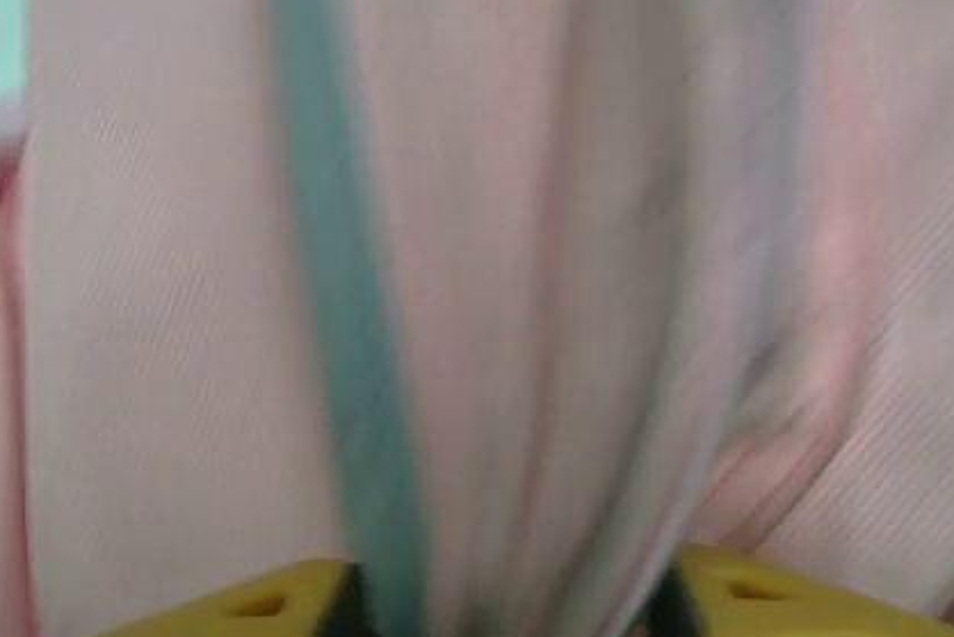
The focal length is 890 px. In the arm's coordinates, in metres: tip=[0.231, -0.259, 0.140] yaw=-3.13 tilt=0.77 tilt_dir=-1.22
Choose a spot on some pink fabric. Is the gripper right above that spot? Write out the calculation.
Pink fabric: at (500, 409)
Going straight down, the gripper lands at: (543, 575)
Error right in the image ≈ -0.006 m
Error up in the image ≈ 0.020 m
Image right, in the arm's axes = (cos(yaw), sin(yaw)) = (cos(-3.13), sin(-3.13)) = (-1.000, -0.012)
Image up, in the arm's axes = (-sin(yaw), cos(yaw)) = (0.012, -1.000)
Move = error right × image right + error up × image up = -0.006 × (-1.000, -0.012) + 0.020 × (0.012, -1.000) = (0.006, -0.020) m
Target = tip + move = (0.231, -0.259) + (0.006, -0.020) = (0.237, -0.279) m
Distance to move = √(0.006² + (-0.020)²) = 0.021 m
Lined up (within 0.02 m)? 0.021 ≥ 0.02, so no
